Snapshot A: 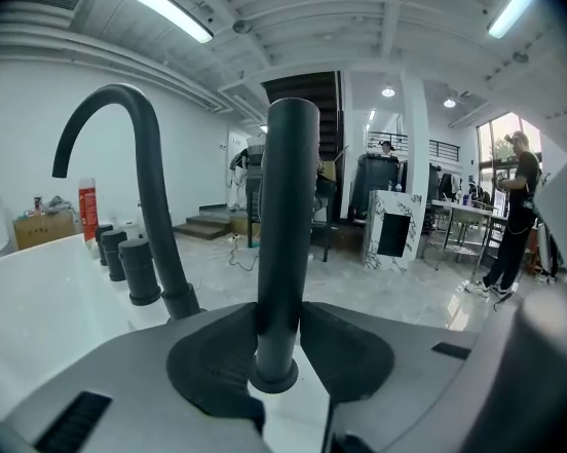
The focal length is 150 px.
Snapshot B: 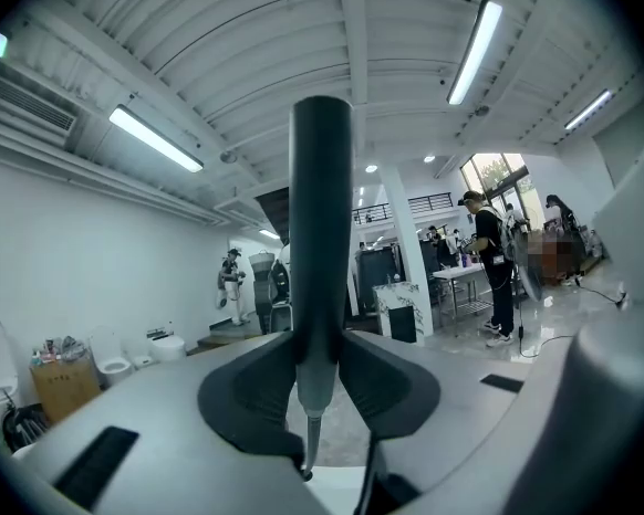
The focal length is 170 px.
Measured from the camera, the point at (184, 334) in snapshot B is 2.8 m away.
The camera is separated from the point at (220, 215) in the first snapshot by 3.5 m.
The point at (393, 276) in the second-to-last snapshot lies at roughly 1.7 m from the camera.
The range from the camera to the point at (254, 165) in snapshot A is 2.9 m.
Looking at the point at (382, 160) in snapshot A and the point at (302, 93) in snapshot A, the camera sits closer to the point at (382, 160) in snapshot A.
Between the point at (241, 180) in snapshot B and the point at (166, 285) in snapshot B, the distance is 2.7 m.
